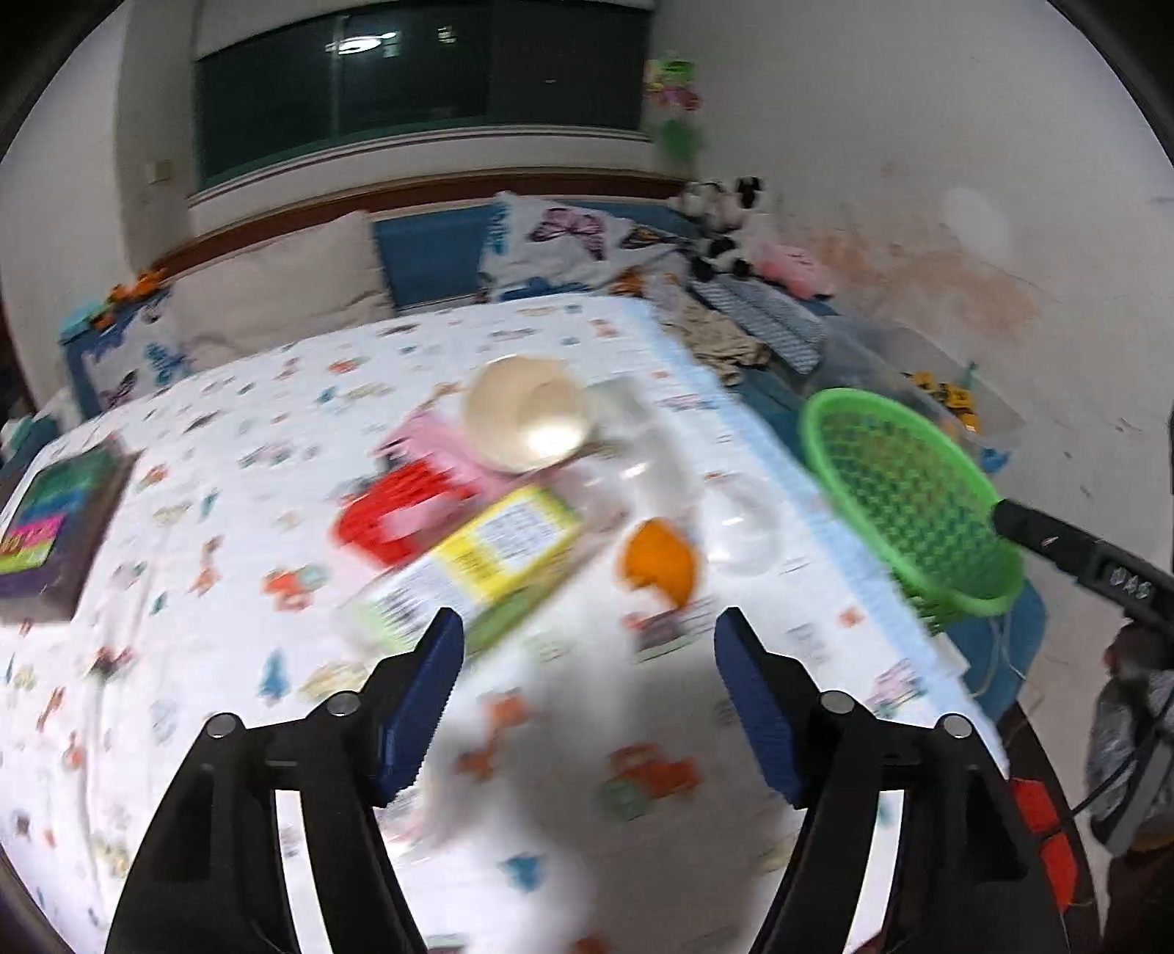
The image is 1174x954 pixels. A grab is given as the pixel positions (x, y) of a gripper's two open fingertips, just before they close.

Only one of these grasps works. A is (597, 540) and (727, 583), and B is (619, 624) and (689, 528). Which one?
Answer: B

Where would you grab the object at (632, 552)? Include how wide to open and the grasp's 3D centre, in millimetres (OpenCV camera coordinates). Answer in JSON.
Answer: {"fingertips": [[629, 617], [684, 531]], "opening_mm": 71, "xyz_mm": [41, 40, 246]}

